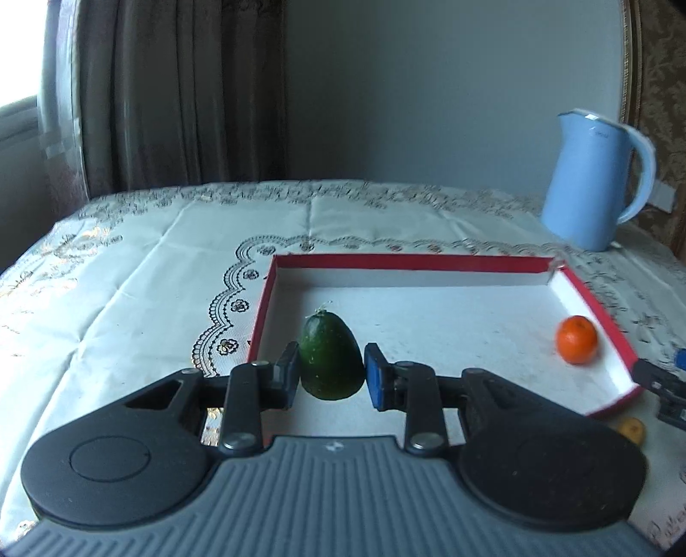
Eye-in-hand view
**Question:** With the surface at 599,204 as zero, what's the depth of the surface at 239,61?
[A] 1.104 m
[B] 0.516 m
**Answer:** B

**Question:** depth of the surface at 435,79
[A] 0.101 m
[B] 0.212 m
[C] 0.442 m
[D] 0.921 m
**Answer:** D

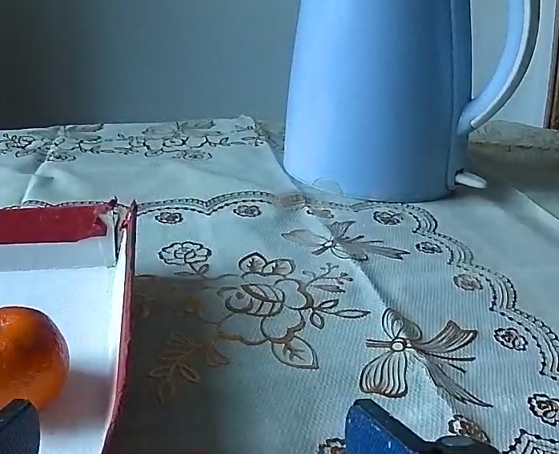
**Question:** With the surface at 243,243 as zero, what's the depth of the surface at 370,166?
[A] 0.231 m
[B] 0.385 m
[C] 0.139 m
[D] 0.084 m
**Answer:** D

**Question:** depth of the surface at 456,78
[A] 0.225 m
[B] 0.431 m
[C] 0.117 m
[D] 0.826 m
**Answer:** B

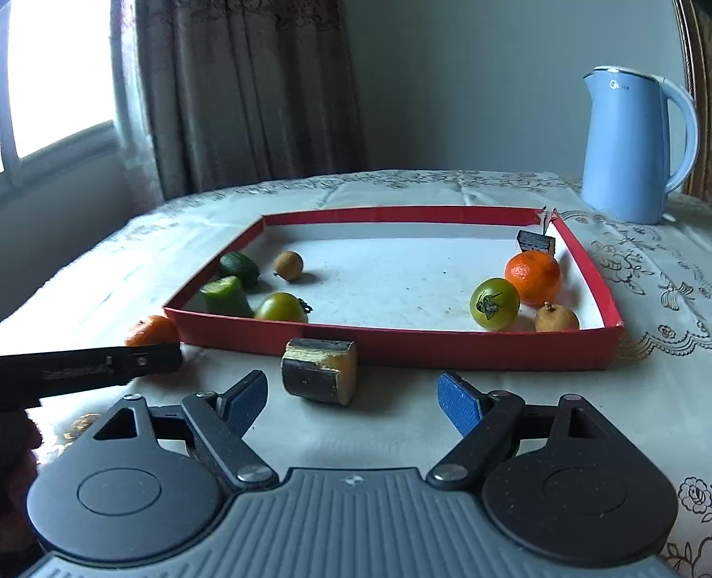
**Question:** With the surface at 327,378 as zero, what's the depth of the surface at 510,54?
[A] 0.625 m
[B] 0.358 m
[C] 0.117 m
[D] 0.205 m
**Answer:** A

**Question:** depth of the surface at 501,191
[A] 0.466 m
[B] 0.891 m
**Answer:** A

